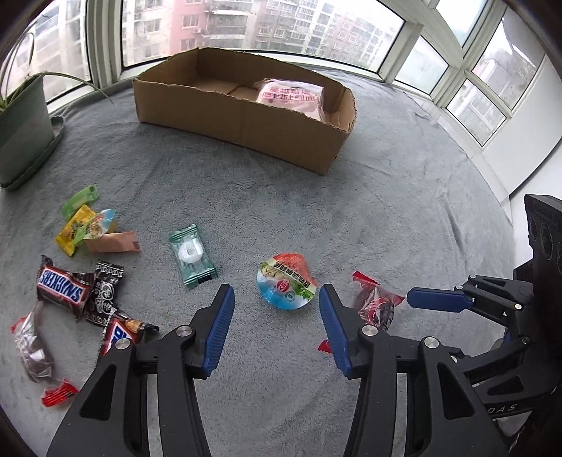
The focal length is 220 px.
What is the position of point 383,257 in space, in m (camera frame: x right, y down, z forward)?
(0.108, 0.024, 0.198)

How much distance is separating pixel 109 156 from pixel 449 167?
0.650m

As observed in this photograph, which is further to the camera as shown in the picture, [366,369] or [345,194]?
[345,194]

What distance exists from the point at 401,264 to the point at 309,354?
0.136 meters

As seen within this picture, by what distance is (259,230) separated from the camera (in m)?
0.179

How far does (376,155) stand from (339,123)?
8.2cm

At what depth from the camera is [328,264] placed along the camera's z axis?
0.590 feet

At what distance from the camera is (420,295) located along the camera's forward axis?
0.478 feet

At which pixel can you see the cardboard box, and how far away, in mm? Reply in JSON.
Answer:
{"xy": [246, 116], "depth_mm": 183}

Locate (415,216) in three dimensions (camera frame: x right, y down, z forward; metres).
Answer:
(0.186, -0.024, 0.246)

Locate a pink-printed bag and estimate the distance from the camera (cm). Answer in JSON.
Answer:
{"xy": [291, 94], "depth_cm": 22.3}

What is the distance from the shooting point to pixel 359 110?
14.35 inches

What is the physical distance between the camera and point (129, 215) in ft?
0.510

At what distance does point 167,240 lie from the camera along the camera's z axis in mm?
155

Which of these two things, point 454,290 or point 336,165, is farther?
point 336,165

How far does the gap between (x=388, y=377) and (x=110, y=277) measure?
17.3 cm

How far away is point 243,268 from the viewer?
0.161 m

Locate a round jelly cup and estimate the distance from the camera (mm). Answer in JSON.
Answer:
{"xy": [285, 287], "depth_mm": 142}

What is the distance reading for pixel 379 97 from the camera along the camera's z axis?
18.75 inches

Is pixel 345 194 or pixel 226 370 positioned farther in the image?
pixel 345 194
